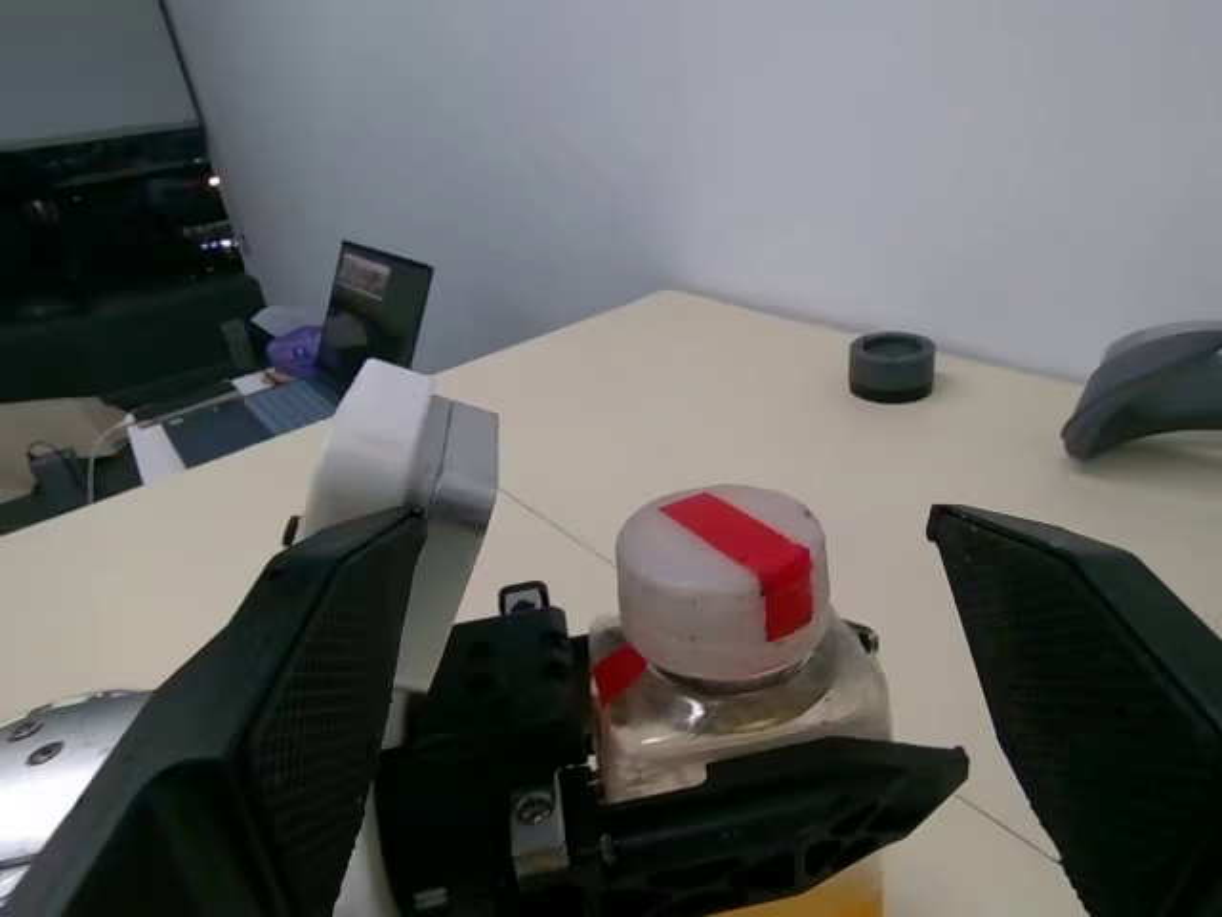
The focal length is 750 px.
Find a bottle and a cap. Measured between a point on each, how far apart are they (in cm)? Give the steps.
Bottle: at (728, 658), depth ≈ 11.8 cm
Cap: at (722, 564), depth ≈ 11.7 cm
Gap across the image ≈ 1.5 cm
Depth gap = 11.8 - 11.7 = 0.1 cm
Total distance = √(gap across the image² + depth gap²) = √(1.5² + 0.1²) = 1.5 cm
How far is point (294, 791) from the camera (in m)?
0.063
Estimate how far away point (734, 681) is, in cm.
12.0
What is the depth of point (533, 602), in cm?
17.0
